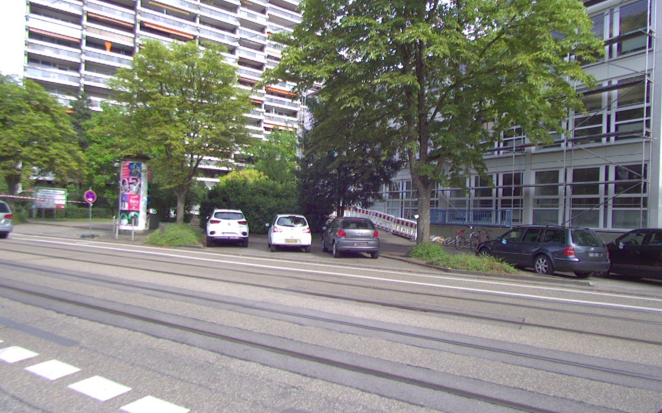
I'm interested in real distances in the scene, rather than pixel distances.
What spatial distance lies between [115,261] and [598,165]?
2013 centimetres

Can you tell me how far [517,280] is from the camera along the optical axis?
11050mm

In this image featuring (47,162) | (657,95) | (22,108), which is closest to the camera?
(657,95)

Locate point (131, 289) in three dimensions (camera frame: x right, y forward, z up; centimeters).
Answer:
(-361, 756, -145)

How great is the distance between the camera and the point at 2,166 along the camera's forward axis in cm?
2781

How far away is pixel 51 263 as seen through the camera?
10.9m

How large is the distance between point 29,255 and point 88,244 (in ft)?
18.3

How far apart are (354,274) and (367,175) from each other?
8.80 m

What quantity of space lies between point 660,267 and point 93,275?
14.2 m

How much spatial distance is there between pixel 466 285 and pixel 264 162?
41.8 meters

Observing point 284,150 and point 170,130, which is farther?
point 284,150

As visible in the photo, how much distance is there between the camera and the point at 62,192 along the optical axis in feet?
136

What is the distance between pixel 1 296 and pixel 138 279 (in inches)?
96.0

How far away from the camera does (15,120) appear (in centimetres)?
2867

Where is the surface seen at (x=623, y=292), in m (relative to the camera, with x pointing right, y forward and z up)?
(6.79, 9.92, -1.93)

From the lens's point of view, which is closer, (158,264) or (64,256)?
(158,264)

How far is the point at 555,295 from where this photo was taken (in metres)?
10.1

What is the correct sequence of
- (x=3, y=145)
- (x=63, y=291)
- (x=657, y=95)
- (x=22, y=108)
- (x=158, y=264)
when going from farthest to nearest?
(x=22, y=108) > (x=3, y=145) > (x=657, y=95) > (x=158, y=264) > (x=63, y=291)

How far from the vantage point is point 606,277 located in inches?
509

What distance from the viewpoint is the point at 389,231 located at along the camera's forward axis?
91.3 feet

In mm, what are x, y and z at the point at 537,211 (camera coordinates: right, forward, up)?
(10661, 21990, -238)

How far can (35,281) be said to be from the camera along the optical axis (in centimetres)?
810

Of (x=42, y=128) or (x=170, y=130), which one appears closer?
(x=170, y=130)
